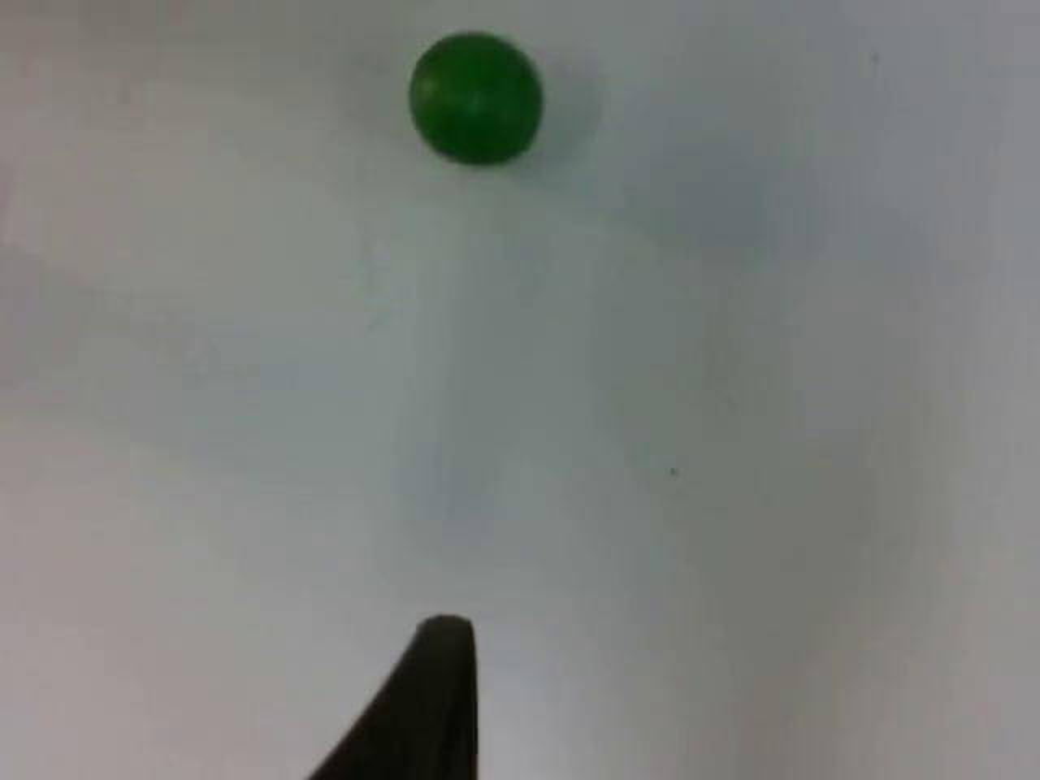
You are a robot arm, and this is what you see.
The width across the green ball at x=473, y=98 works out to 0.05 m.
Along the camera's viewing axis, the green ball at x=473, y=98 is 0.32 m out.
